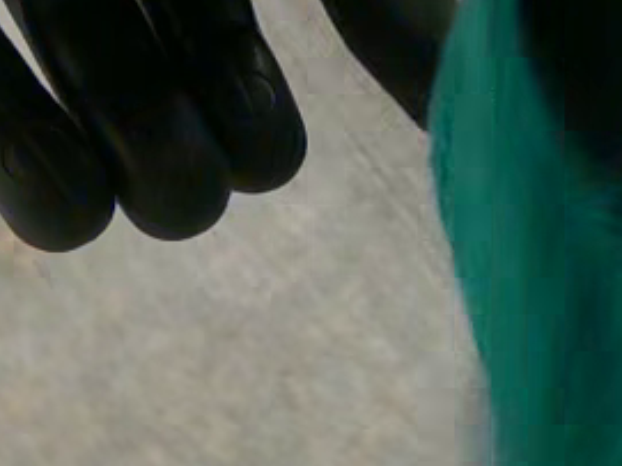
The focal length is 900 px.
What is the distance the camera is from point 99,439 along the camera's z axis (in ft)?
2.026

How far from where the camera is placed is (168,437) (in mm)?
631

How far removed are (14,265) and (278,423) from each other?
0.218 metres

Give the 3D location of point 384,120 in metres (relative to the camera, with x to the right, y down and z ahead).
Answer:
(0.055, -0.085, 0.688)

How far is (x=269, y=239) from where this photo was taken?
0.659 meters

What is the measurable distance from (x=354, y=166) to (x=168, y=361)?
0.199 meters

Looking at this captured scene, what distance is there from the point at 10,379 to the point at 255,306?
0.584 ft

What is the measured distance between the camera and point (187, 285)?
25.21 inches

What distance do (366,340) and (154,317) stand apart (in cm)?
15.8

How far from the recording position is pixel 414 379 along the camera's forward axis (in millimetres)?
684

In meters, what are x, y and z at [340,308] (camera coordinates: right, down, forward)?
(0.022, 0.056, 0.671)

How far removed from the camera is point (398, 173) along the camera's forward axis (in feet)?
2.260

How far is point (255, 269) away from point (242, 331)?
4.6 centimetres

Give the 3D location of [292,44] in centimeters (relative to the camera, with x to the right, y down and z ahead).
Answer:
(-1.4, -14.0, 67.2)

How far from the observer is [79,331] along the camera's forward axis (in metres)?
0.618

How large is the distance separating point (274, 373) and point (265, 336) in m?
0.028

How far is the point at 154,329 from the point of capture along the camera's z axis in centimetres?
63.2

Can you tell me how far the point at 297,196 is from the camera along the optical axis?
2.187ft
